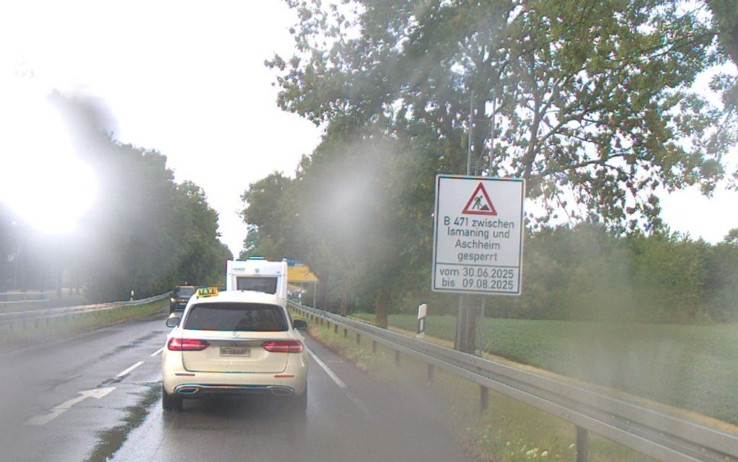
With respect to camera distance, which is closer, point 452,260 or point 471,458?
point 471,458

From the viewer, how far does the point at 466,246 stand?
2442 cm

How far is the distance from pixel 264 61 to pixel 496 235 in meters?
10.4

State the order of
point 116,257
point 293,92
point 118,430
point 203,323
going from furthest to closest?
point 116,257 > point 293,92 > point 203,323 > point 118,430

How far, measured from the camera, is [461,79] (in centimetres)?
2776

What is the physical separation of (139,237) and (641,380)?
158 ft

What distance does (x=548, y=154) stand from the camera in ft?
89.8

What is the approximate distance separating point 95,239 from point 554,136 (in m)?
53.3

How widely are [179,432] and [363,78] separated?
61.1 feet

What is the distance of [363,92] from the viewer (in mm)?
28768

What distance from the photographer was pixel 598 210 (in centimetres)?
2919

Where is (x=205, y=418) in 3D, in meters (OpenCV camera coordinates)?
(-1.94, 2.12, 12.70)

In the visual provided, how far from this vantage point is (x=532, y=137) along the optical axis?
28.7 meters

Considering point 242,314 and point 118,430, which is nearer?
point 118,430

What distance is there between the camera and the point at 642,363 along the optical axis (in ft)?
153

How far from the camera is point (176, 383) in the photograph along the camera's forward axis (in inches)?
495

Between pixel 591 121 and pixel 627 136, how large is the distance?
9.73ft

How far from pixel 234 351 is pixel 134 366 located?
9172 millimetres

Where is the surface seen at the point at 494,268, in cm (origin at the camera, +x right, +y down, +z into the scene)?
(278, 80, 2442)

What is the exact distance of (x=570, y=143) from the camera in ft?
89.5

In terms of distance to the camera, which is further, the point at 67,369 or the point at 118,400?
the point at 67,369

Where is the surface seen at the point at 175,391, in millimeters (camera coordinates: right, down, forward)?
(-2283, 1808, 12580)

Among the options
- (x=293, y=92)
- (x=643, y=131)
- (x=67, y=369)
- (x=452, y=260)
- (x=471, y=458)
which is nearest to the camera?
(x=471, y=458)
